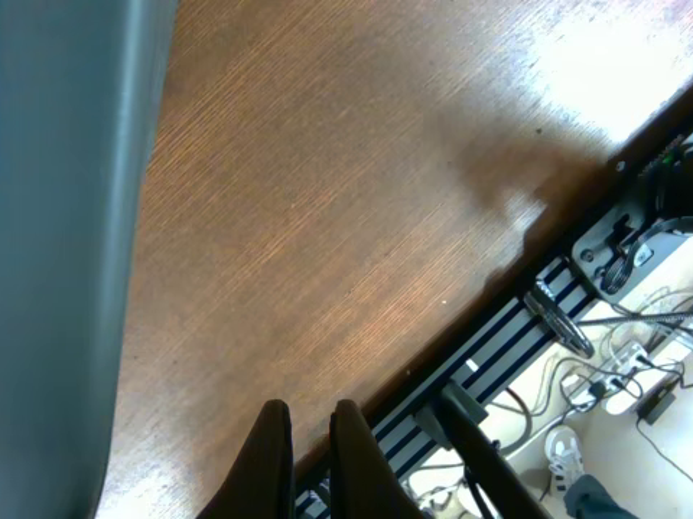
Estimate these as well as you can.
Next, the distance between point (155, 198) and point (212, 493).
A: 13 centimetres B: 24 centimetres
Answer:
B
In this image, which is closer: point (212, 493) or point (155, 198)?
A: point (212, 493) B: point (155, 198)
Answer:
B
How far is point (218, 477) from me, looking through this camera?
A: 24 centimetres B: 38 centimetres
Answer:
B
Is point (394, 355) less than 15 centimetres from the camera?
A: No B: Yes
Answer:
A
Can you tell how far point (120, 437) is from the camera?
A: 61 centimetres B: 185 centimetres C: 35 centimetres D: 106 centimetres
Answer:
C
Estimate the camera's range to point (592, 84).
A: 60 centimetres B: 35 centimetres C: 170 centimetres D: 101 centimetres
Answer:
B
